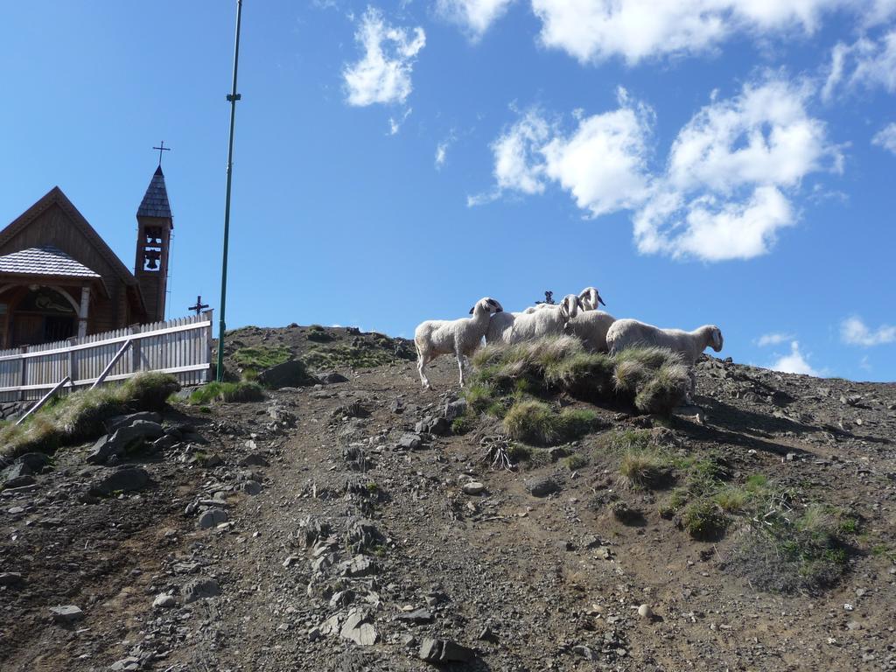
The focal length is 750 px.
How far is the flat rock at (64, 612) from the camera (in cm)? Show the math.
Edges: (50, 613), (83, 613)
Real size ~ 32.1 cm
Size in pixels = 83 - 50 = 33 px
Distance from the camera = focal length * real size / size in pixels = 750 * 32.1 / 33 = 729.5 cm
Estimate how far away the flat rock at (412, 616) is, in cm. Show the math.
Edges: (395, 618), (433, 614)
Real size ~ 34.6 cm
Size in pixels = sqrt((433 - 395)**2 + (618 - 614)**2) = 38 px
Distance from the camera = focal length * real size / size in pixels = 750 * 34.6 / 38 = 682.9 cm
